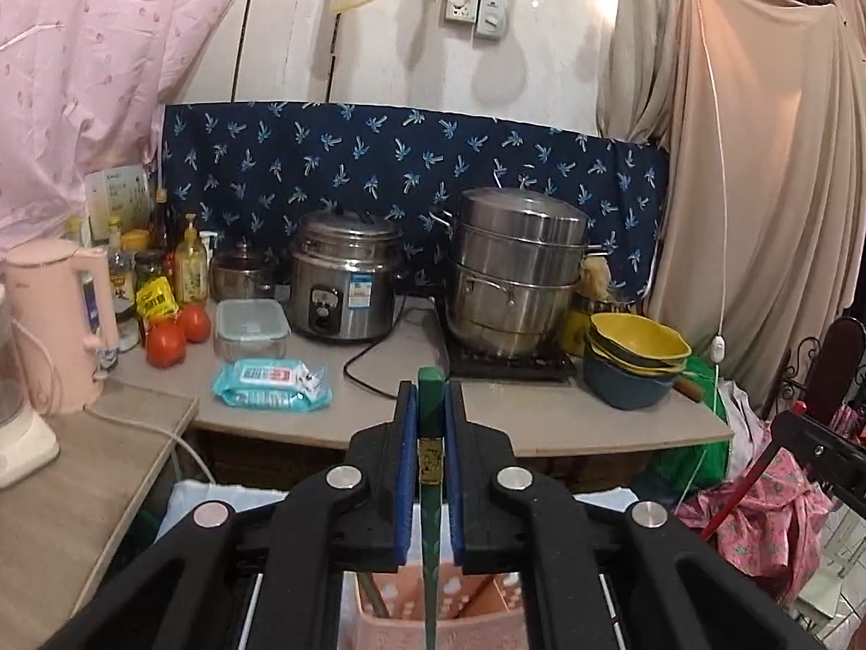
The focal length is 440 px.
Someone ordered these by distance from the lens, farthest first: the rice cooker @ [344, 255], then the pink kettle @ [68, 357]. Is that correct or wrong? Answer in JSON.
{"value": "correct"}
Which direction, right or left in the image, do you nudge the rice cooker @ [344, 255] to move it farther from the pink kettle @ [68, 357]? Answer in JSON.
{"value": "right"}
